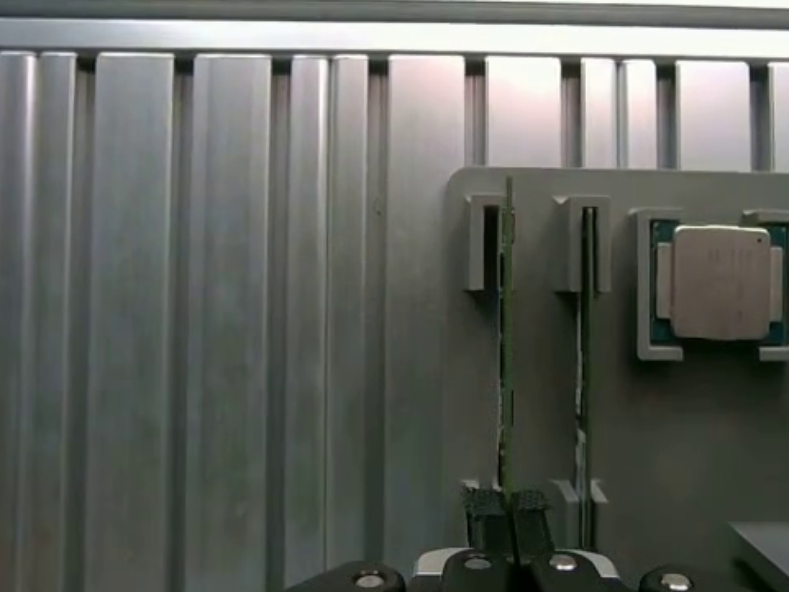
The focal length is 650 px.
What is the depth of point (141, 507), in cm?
25.5
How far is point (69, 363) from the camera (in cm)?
25.6
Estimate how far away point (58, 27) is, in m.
0.26
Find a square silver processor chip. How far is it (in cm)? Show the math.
Pixel: (722, 263)
Edges: (720, 227), (720, 340)
Size in the image = 340 − 227 = 113 px
Physical size ≈ 4.3 cm
Depth = focal length × physical size / size in the image = 650 × 4.3 / 113 = 24.7 cm
